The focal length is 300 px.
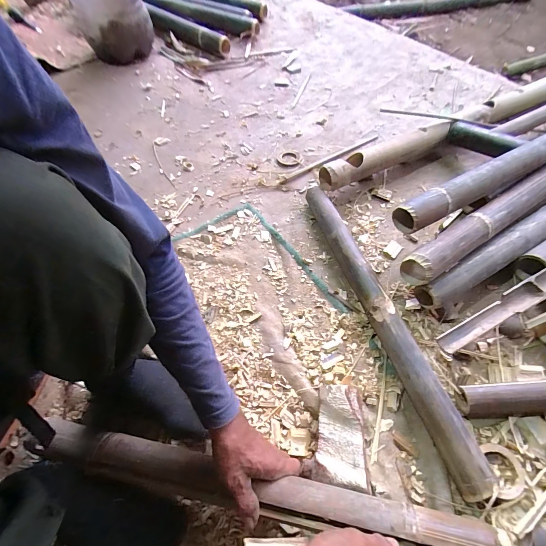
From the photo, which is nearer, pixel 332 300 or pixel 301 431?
pixel 301 431

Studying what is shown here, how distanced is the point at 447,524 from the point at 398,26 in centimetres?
214.4

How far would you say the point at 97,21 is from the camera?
1.01m

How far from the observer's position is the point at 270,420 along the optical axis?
1.614 ft

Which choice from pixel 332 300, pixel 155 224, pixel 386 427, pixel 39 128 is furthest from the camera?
pixel 332 300

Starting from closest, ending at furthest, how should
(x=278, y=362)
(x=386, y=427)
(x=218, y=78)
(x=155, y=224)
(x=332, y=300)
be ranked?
(x=155, y=224) → (x=386, y=427) → (x=278, y=362) → (x=332, y=300) → (x=218, y=78)

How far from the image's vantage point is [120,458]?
1.374 feet

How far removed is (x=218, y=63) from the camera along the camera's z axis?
1121 millimetres

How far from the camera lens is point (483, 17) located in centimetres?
165.1

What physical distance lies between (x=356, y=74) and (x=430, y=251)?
85.5cm

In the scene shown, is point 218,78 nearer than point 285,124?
No

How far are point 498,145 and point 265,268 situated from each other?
690 mm

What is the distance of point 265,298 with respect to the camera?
2.046 feet

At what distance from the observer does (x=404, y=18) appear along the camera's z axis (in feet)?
5.31

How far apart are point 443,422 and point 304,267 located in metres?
0.38

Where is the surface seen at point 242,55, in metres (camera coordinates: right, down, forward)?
(-0.105, -0.789, 1.154)

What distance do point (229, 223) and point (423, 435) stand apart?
1.918ft

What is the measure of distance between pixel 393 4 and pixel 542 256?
6.432 ft

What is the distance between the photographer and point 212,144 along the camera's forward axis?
89.9cm

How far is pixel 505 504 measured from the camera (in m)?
0.40

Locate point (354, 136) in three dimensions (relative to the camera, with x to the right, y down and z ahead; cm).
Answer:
(24.6, -40.1, 90.0)

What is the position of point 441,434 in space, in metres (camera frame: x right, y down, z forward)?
(0.253, 0.243, 0.418)
